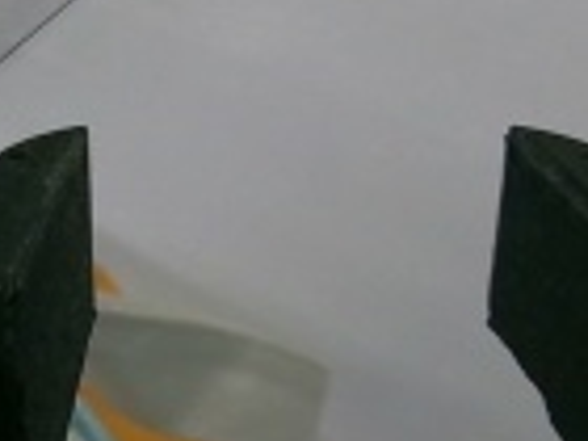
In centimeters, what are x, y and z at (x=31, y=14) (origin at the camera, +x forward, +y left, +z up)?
(34.4, 10.2, 8.0)

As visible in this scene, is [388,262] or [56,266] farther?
[388,262]

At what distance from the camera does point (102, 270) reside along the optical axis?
0.276 m

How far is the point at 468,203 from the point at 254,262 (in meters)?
0.071

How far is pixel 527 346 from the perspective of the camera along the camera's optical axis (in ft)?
0.321

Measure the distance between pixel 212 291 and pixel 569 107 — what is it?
0.142 m

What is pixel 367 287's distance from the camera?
0.274m

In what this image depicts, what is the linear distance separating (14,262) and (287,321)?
7.72 inches

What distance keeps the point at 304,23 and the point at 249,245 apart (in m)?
0.110

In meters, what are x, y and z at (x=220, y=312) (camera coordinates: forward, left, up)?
(0.268, 0.022, -0.026)

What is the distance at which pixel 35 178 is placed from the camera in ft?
0.289

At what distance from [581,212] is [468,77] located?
9.95 inches

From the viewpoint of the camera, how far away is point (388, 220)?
29.0 centimetres

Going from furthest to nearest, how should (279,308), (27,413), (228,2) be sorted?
(228,2), (279,308), (27,413)

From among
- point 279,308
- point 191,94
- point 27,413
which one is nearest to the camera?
point 27,413

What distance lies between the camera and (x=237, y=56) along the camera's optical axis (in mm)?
340

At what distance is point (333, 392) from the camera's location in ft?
0.826

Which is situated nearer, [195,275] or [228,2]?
[195,275]

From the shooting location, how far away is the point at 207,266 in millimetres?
278

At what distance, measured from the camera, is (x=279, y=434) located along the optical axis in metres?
0.200

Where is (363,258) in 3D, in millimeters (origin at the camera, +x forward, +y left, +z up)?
(280, -20, -11)

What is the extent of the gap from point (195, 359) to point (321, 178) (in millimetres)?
130

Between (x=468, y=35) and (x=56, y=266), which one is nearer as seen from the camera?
(x=56, y=266)
